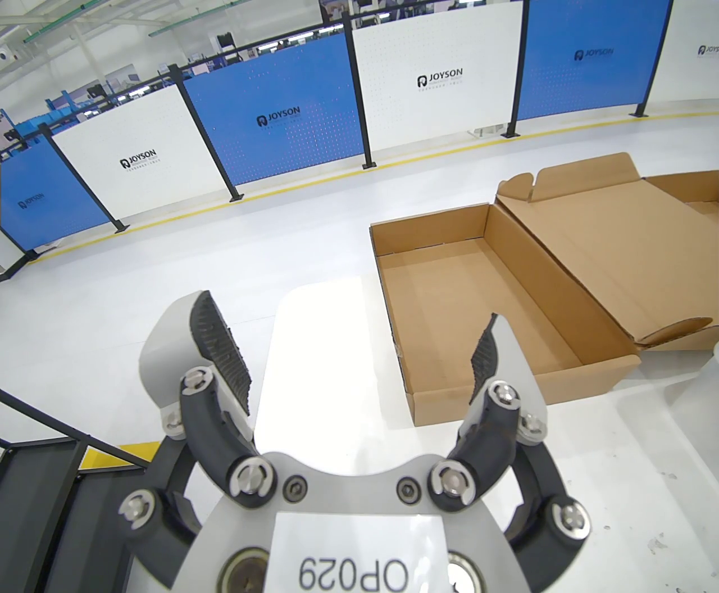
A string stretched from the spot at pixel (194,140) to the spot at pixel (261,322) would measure seven feet.
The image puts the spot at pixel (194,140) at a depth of eight feet.
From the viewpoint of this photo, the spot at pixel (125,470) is three feet away.
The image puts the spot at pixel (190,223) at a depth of eight feet.
